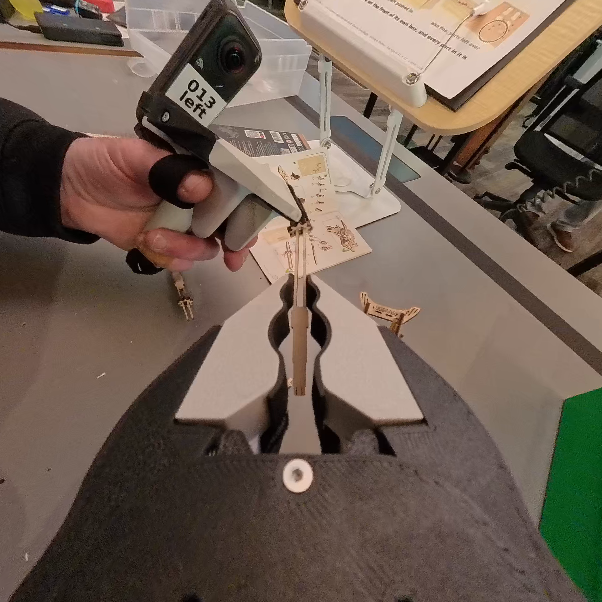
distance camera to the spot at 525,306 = 379 millimeters
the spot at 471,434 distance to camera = 60 millimeters
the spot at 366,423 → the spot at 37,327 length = 280 millimeters
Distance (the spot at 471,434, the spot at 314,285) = 80 millimeters
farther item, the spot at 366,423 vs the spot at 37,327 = the spot at 37,327
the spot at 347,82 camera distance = 2816 millimeters
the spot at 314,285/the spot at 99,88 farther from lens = the spot at 99,88
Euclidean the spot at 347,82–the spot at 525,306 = 3458 millimeters
